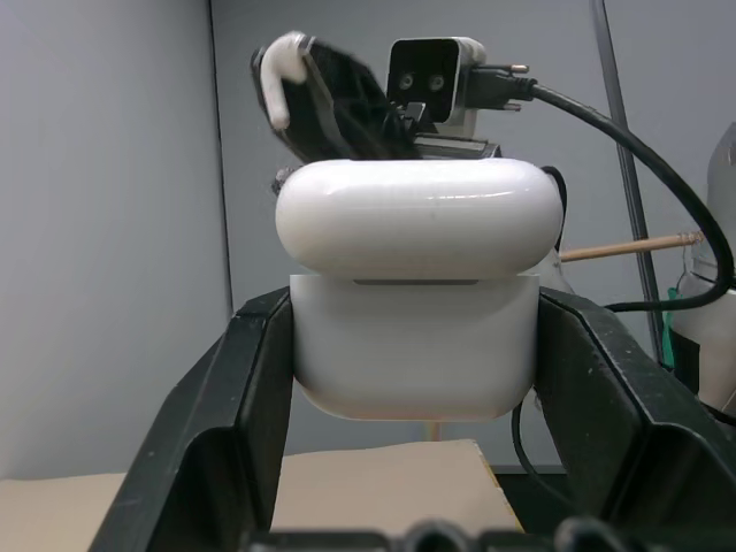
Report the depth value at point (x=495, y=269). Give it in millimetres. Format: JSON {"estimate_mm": 80}
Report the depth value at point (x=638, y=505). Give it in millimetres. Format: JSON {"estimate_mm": 65}
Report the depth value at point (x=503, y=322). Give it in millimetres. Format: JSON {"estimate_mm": 87}
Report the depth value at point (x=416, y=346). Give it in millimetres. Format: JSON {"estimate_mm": 89}
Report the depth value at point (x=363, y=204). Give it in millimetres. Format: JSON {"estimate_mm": 77}
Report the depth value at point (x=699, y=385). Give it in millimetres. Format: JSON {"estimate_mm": 274}
